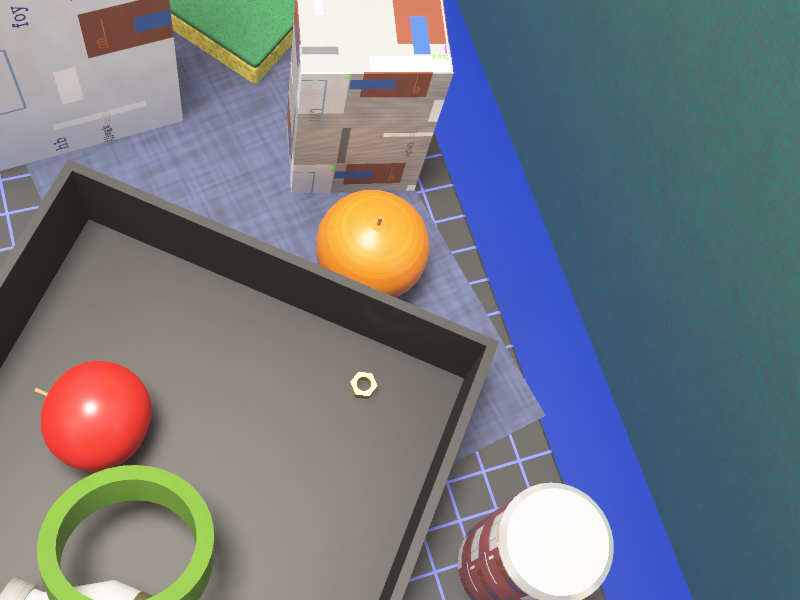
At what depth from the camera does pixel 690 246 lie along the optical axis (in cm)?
109.6

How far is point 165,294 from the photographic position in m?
0.693

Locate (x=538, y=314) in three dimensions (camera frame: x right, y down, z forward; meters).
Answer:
(0.196, 0.021, 1.414)

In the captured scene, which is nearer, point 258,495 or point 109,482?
point 109,482

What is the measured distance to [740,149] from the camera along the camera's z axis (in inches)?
38.06

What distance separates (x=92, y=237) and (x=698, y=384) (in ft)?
2.402

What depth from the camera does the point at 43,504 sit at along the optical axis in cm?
63.2

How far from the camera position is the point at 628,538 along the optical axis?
1.316m

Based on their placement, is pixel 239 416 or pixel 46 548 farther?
pixel 239 416

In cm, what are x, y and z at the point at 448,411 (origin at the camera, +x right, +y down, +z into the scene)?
(3.4, 7.7, 69.2)

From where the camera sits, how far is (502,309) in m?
1.409

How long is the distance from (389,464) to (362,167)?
20.9cm

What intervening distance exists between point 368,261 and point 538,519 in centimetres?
20.4

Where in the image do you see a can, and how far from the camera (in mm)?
(538, 547), 547 mm

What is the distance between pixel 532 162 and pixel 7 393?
955 mm

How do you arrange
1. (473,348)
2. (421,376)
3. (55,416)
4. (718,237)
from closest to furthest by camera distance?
(55,416), (473,348), (421,376), (718,237)

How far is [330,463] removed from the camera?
66.7 centimetres

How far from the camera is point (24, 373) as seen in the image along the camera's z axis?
660 mm
